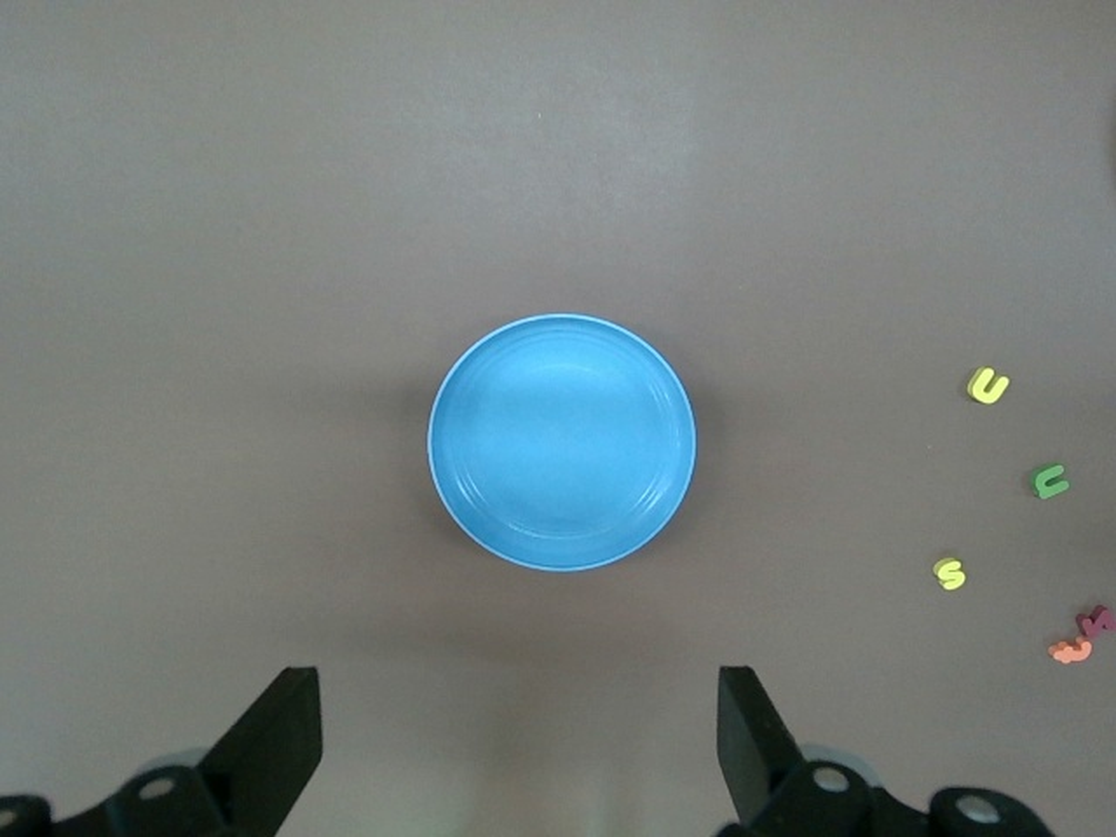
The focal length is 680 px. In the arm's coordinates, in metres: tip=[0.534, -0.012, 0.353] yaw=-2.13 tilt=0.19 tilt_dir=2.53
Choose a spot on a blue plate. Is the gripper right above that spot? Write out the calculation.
Blue plate: at (564, 440)
Going straight down, the gripper lands at: (552, 379)
Gap right in the picture ≈ 0.008 m
Gap up in the picture ≈ -0.047 m
Picture right, in the arm's axes = (cos(yaw), sin(yaw)) = (cos(-2.13), sin(-2.13)) = (-0.531, -0.848)
Picture up, in the arm's axes = (-sin(yaw), cos(yaw)) = (0.848, -0.531)
Move = gap right × picture right + gap up × picture up = 0.008 × (-0.531, -0.848) + (-0.047) × (0.848, -0.531) = (-0.044, 0.018) m
Target = tip + move = (0.534, -0.012) + (-0.044, 0.018) = (0.490, 0.006) m
Distance to move = √((-0.044)² + 0.018²) = 0.048 m
Lined up (within 0.02 m)? 0.048 ≥ 0.02, so no
